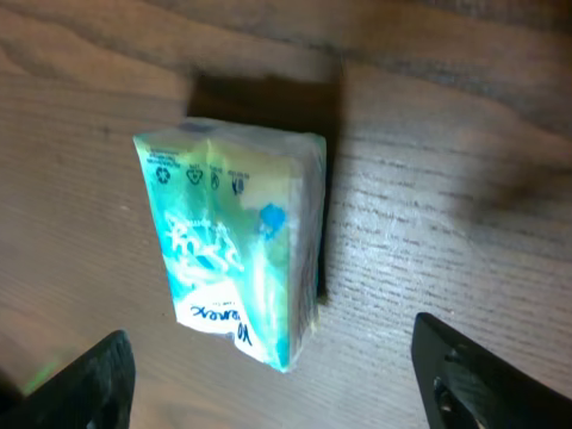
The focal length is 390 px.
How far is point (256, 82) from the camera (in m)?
0.112
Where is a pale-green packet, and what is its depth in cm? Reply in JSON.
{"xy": [232, 173], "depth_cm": 9.5}
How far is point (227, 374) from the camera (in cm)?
20.0
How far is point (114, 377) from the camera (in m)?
0.084
